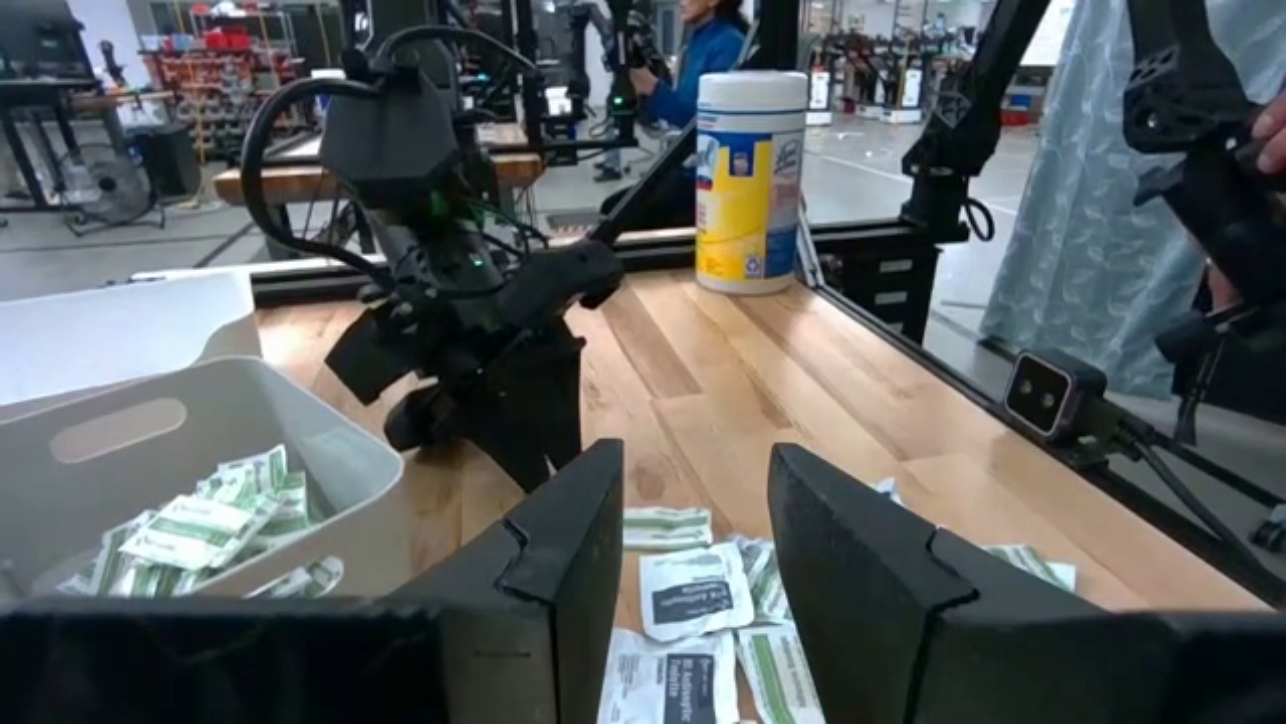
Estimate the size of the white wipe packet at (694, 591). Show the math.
Actual size ~ 4.8 cm
Opposite edges: (641, 600), (746, 584)
Apparent size = sqrt((746 - 641)**2 + (600 - 584)**2) = 106 px
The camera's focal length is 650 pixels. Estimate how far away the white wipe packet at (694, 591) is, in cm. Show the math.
Depth = focal length * actual size / apparent size = 650 * 4.8 / 106 = 29.4 cm
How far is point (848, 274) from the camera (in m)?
0.81
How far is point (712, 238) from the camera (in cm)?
63.5
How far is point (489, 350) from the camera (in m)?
0.33
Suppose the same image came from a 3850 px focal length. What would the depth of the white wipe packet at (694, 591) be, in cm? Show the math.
Depth = focal length * actual size / apparent size = 3850 * 4.8 / 106 = 174.3 cm
